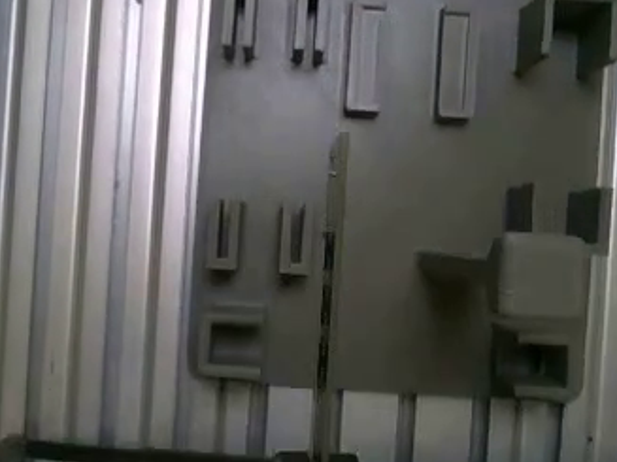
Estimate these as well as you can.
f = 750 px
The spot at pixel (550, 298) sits 0.25 meters from the camera.
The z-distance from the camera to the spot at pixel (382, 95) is 0.39 meters.
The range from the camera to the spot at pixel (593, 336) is 0.40 meters.
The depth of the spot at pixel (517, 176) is 0.39 meters.
